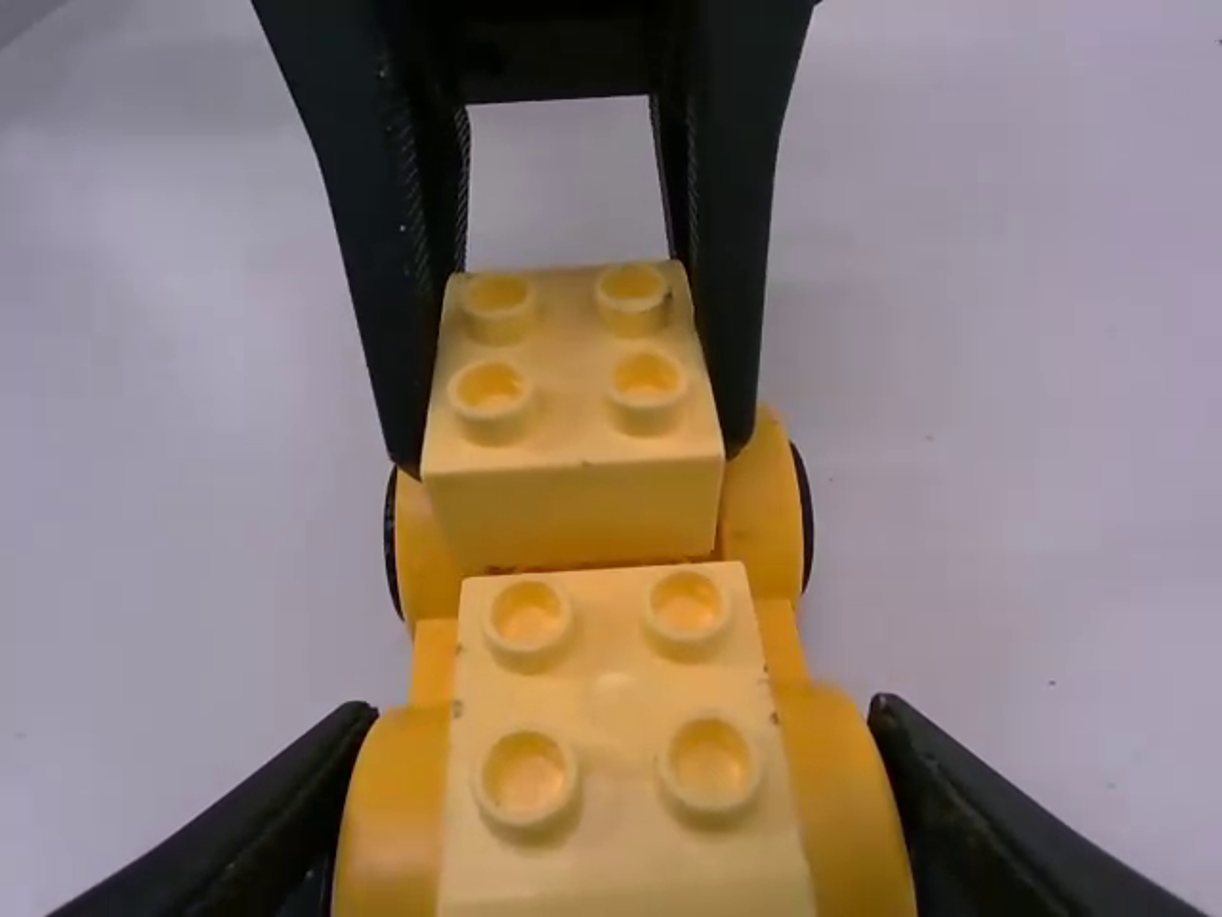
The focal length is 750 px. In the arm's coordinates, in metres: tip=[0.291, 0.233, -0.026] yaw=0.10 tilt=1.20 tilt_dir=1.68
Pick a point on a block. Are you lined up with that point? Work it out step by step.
Block: at (575, 453)
Going straight down, the gripper lands at: (618, 741)
Error right in the image ≈ -0.003 m
Error up in the image ≈ 0.017 m
Image right, in the arm's axes = (cos(yaw), sin(yaw)) = (cos(0.10), sin(0.10)) = (0.995, 0.100)
Image up, in the arm's axes = (-sin(yaw), cos(yaw)) = (-0.100, 0.995)
Move = error right * image right + error up * image up = -0.003 * (0.995, 0.100) + 0.017 * (-0.100, 0.995) = (-0.005, 0.017) m
Target = tip + move = (0.291, 0.233) + (-0.005, 0.017) = (0.286, 0.250) m
Distance to move = sqrt((-0.005)^2 + 0.017^2) = 0.018 m
Lined up (within 0.02 m)? 0.018 < 0.02, so yes
